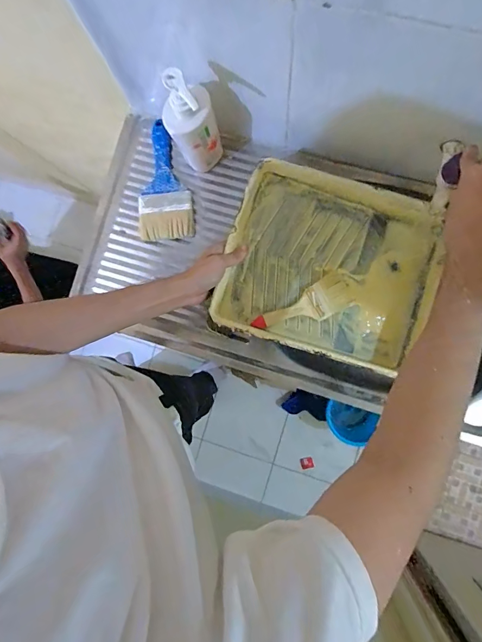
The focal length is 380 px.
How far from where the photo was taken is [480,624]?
1027 millimetres

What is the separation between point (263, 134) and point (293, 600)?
63.1 cm

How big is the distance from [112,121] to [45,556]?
0.80 meters

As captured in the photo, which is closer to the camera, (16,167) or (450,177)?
(450,177)

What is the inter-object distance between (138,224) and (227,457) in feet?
3.46

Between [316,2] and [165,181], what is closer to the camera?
[316,2]

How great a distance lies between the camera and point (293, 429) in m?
1.44

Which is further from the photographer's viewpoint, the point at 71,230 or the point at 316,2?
the point at 71,230

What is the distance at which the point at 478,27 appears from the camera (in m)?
0.36

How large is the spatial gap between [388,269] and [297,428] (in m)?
0.93

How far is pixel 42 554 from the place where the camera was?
0.714 feet

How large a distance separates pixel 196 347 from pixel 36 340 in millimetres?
274

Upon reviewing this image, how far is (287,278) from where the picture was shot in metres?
0.63

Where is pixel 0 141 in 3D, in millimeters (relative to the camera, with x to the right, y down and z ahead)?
(-799, -597, 1258)

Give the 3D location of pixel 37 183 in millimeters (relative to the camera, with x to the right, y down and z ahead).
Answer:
(-852, -577, 1584)

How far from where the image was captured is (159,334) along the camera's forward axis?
0.69 meters

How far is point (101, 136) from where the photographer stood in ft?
2.89

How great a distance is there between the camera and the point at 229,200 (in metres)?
0.70

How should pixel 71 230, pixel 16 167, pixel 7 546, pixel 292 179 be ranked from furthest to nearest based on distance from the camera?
pixel 71 230 > pixel 16 167 > pixel 292 179 > pixel 7 546

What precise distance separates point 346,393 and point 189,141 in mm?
480

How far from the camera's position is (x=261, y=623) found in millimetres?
227

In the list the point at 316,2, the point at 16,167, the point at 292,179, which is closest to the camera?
the point at 316,2

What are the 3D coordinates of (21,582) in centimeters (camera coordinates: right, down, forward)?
(-11.4, 13.7, 19.8)
